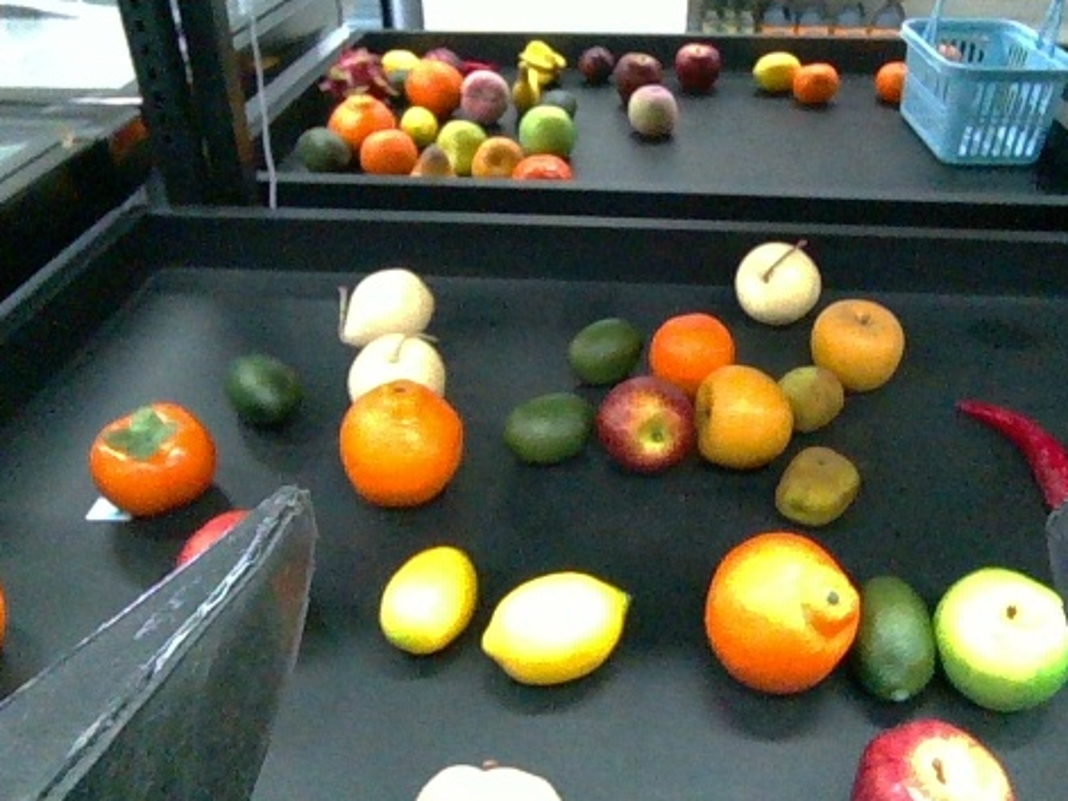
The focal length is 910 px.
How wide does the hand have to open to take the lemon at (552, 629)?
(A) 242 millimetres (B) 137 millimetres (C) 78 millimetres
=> C
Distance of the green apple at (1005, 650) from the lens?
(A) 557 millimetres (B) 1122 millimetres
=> A
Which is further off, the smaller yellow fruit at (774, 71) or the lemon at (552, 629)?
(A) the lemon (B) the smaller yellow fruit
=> B
